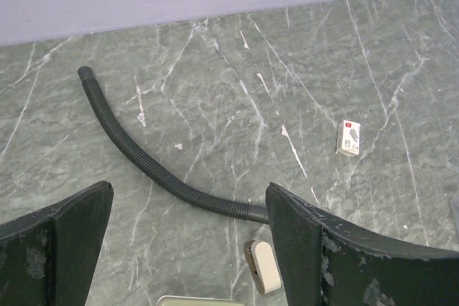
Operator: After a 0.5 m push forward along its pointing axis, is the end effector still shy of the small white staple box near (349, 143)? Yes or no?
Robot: No
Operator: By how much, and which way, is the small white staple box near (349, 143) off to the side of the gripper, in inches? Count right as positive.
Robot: 9.7
